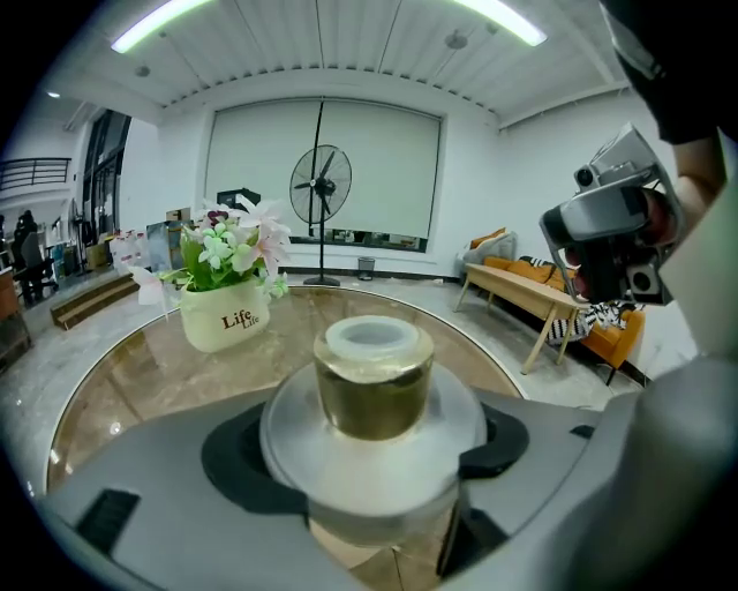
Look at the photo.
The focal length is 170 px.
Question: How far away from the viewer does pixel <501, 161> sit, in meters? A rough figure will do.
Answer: Roughly 2.0m.

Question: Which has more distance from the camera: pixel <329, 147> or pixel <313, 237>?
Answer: Pixel <313, 237>.

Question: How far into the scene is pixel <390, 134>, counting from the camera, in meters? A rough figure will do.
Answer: Roughly 2.0m.

